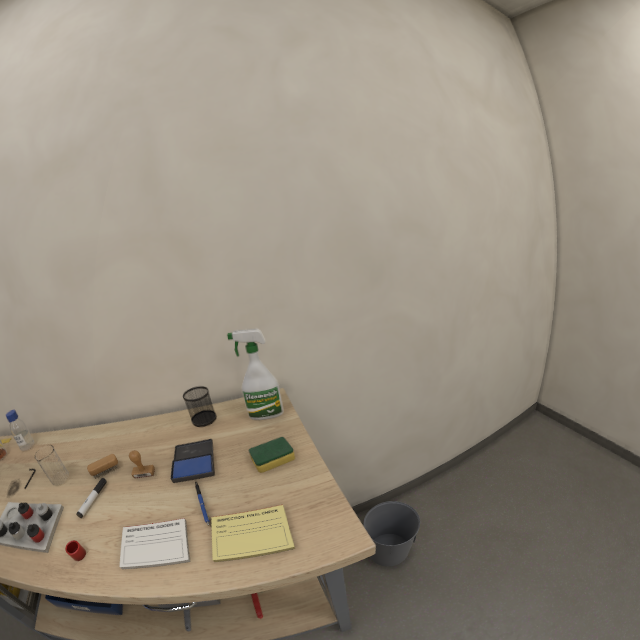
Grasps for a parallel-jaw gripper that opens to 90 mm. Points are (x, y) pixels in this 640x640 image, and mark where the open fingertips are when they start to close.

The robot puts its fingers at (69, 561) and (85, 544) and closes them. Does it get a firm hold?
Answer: Yes

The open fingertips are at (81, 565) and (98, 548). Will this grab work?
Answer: No

